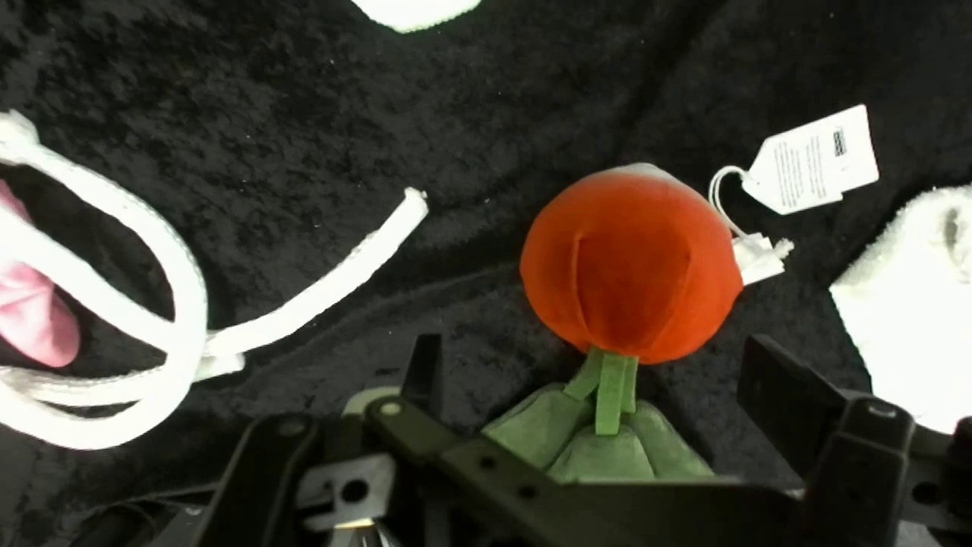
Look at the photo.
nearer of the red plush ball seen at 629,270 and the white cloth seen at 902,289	the red plush ball
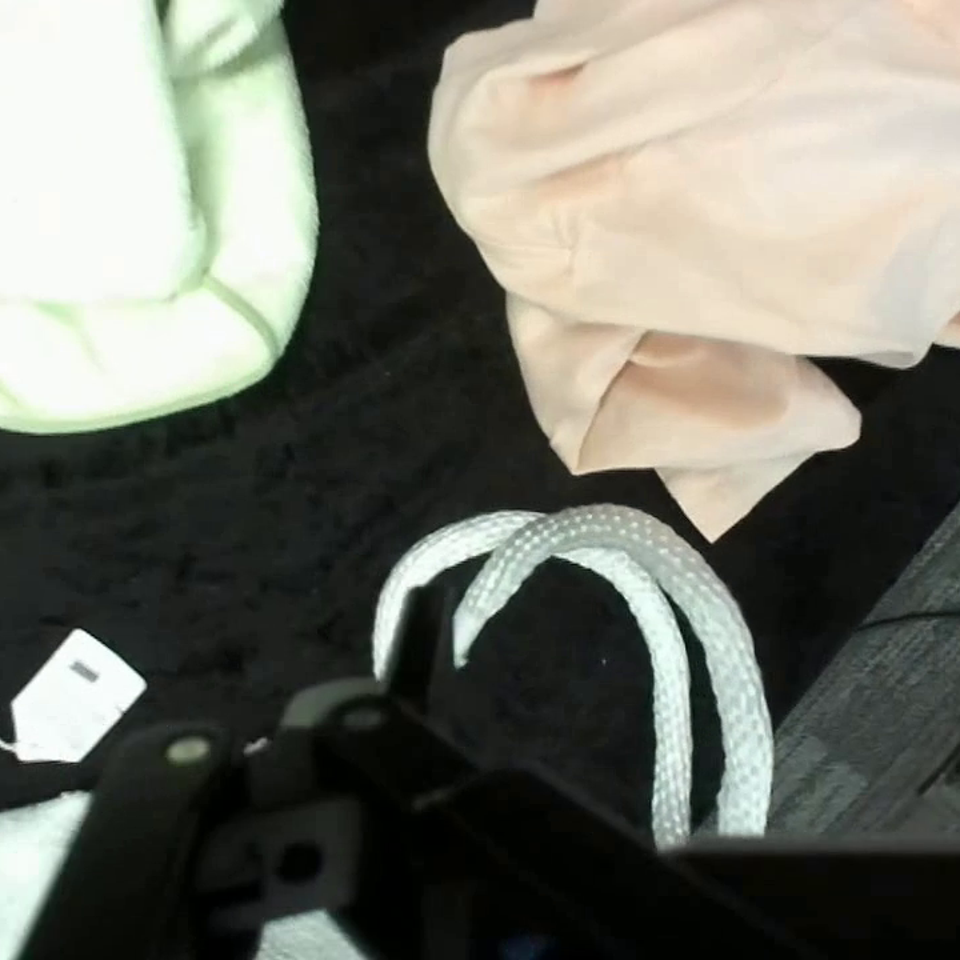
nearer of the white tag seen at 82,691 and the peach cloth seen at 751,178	the peach cloth
